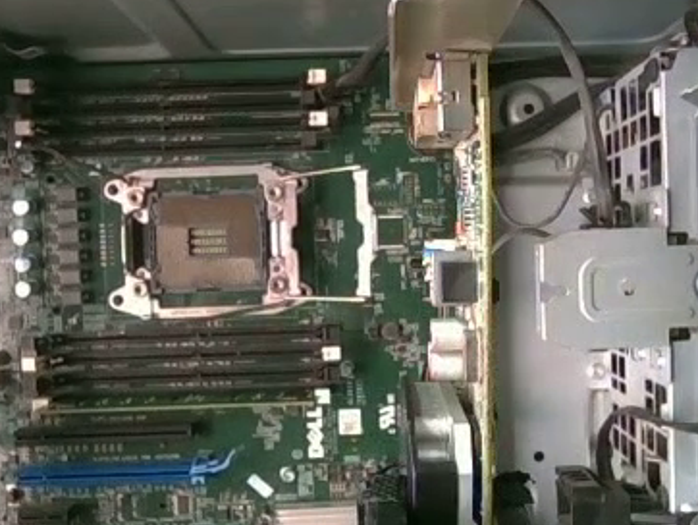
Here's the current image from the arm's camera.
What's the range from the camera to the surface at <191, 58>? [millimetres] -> 393
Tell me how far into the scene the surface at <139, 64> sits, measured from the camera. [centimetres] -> 39.5
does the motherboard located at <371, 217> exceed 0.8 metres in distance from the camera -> No
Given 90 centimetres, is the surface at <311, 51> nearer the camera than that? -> Yes
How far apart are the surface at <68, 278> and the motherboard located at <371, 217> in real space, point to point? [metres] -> 0.155
